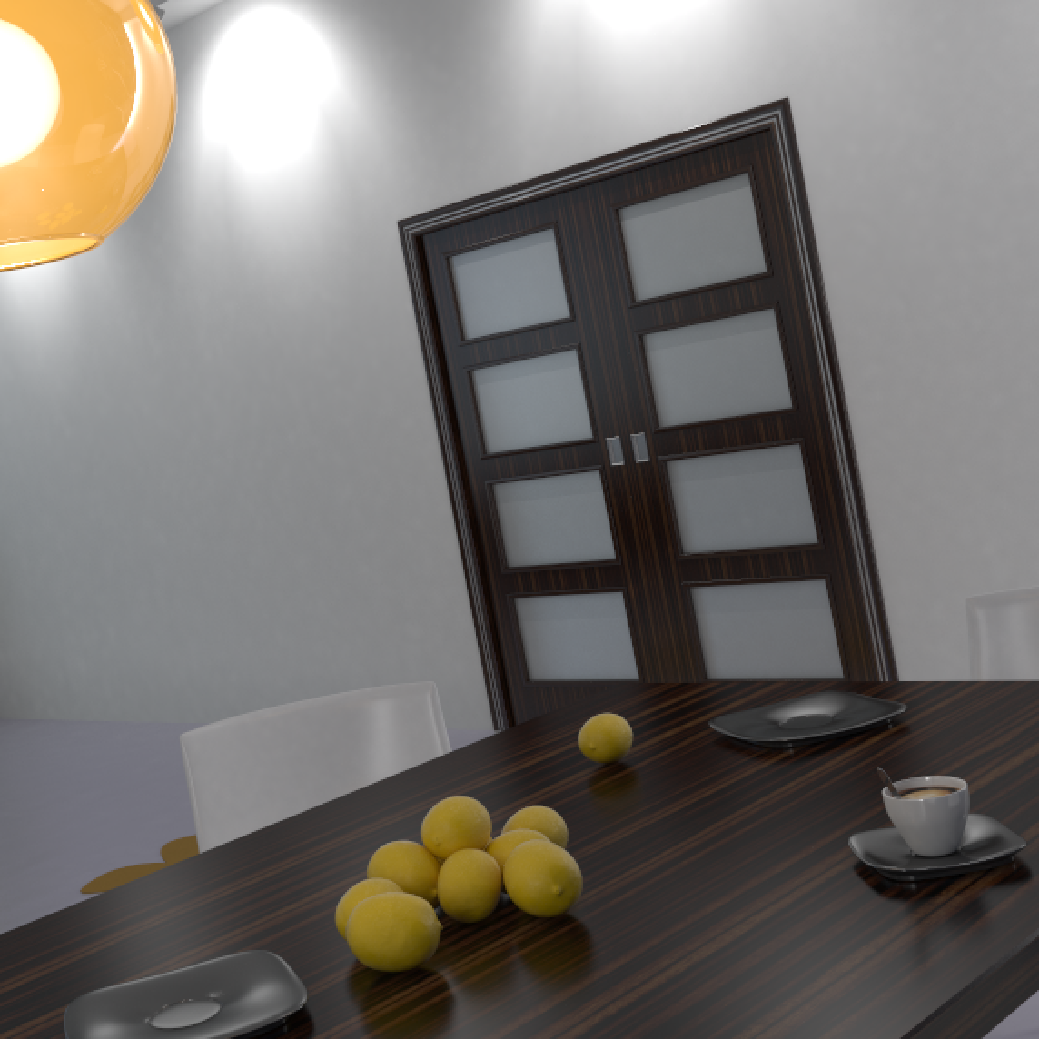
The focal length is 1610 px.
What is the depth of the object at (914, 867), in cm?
162.1
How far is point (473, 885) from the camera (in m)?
1.667
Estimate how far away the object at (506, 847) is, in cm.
175.7
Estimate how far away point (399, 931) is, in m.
1.552
